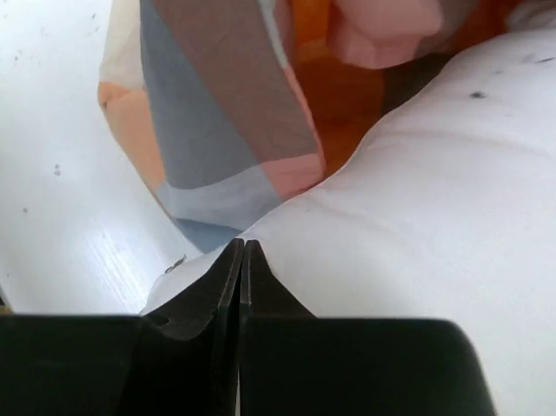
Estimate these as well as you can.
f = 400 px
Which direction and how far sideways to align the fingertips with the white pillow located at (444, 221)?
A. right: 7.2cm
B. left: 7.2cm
A.
